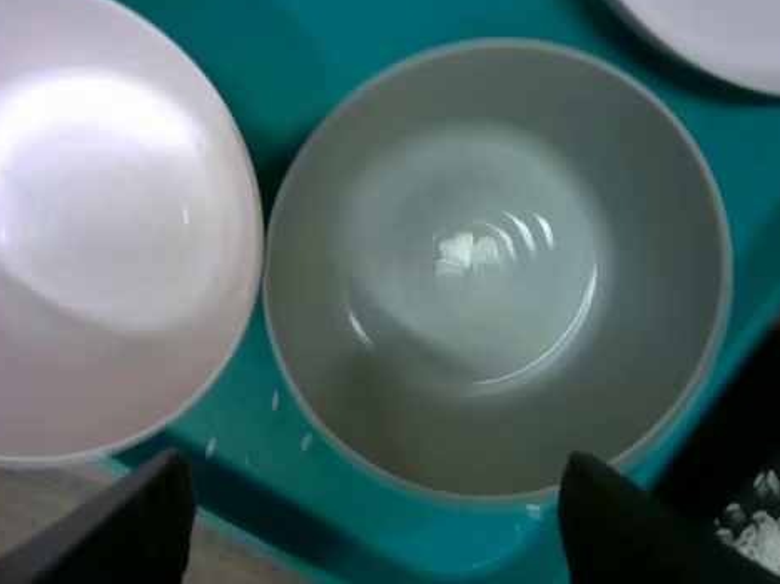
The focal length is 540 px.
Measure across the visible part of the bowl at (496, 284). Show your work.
Actual size ≈ 13.6 cm
Opposite edges: (496, 40), (496, 498)
Size in the image = 498 - 40 = 458 px
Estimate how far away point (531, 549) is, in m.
0.21
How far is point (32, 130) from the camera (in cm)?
15.6
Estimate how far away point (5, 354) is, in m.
0.15
